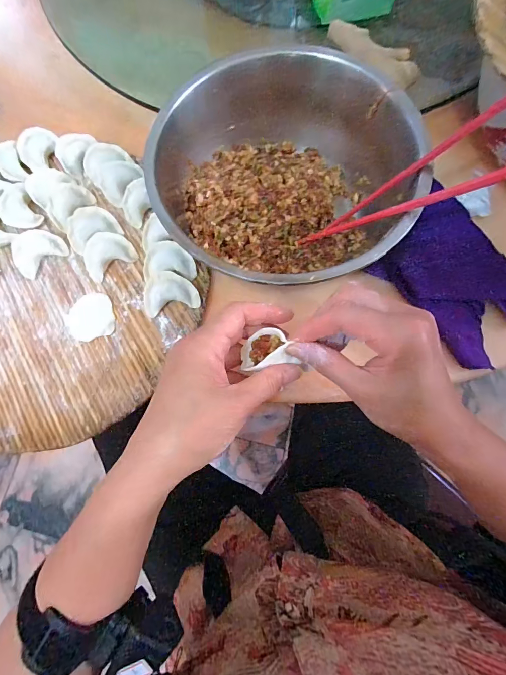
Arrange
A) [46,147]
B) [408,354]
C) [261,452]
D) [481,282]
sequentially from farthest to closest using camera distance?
[261,452]
[46,147]
[481,282]
[408,354]

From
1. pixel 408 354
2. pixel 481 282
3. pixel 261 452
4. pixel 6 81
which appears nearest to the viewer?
pixel 408 354

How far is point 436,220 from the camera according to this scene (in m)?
0.346

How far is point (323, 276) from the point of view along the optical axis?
0.850ft

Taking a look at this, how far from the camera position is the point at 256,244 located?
359 mm

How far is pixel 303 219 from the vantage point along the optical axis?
35.4 centimetres

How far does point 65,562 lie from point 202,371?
0.146 m

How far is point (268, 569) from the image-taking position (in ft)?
0.912

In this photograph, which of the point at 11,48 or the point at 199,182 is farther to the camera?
the point at 11,48

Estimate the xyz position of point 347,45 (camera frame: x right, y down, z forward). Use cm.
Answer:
(11.3, -34.9, 39.0)

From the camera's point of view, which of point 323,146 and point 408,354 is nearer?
point 408,354

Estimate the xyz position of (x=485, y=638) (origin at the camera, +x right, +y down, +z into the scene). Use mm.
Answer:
(146, 189, 205)

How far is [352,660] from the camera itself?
0.195m

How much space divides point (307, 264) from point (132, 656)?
0.348 meters

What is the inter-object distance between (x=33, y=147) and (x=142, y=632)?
495 mm

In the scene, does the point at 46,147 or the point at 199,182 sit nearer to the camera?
the point at 199,182

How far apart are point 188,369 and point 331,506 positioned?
303 mm

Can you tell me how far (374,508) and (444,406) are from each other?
0.281 metres

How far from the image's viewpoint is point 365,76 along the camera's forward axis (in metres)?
0.308

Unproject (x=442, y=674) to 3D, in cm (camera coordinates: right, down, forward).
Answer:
(10.5, 18.6, 18.0)

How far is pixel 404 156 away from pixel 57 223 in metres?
0.376

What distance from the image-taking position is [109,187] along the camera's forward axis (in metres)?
0.376

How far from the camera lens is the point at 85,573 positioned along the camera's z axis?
0.206 m
